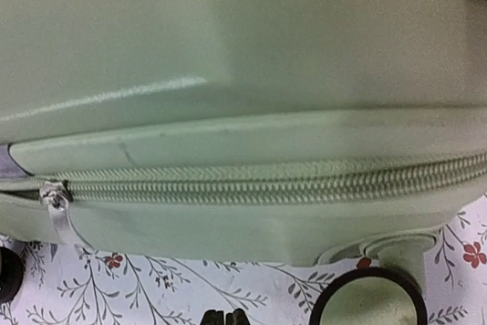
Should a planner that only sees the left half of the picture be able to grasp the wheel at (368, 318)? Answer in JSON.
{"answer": "no"}
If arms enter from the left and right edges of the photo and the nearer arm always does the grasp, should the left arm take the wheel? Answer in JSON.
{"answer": "no"}
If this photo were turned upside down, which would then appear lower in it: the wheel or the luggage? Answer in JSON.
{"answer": "the luggage"}
